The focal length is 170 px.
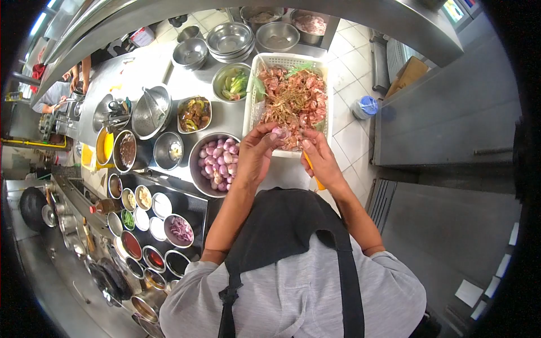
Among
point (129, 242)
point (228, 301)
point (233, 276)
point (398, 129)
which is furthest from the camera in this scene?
point (398, 129)

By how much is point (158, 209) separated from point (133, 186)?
284 millimetres

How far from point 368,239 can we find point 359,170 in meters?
1.22

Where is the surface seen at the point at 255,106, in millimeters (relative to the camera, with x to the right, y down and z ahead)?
(-23, -168, 524)

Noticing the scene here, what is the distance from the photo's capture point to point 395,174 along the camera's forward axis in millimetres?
1034

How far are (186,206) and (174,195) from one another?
0.267ft

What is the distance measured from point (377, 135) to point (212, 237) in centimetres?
141.1

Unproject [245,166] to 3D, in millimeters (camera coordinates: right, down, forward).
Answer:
(-37, 13, 370)

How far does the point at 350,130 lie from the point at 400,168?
0.59m

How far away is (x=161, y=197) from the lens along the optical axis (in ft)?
2.18

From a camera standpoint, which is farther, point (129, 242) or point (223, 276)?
point (129, 242)

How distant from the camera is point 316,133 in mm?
385

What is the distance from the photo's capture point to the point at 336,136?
4.702ft

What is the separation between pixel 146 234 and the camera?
0.72 m

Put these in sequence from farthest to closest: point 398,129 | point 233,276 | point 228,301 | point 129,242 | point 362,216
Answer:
point 398,129, point 129,242, point 362,216, point 233,276, point 228,301

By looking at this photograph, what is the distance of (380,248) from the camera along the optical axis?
31.1 cm

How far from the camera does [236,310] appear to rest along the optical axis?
16.1cm

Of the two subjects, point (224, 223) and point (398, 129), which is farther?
point (398, 129)

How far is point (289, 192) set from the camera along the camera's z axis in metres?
0.44

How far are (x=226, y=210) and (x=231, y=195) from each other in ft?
0.13

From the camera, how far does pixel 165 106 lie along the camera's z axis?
0.66m

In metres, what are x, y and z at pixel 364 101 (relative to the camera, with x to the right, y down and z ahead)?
(0.825, -0.481, 1.172)

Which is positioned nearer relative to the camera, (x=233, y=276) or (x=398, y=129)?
(x=233, y=276)
